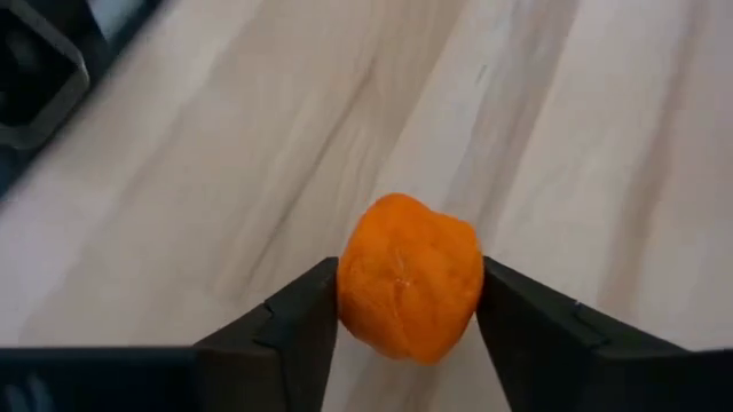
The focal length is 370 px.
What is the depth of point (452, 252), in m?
0.088
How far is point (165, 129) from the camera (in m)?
0.154
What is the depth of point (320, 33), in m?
0.164
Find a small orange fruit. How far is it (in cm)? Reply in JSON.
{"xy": [410, 263], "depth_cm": 8.5}
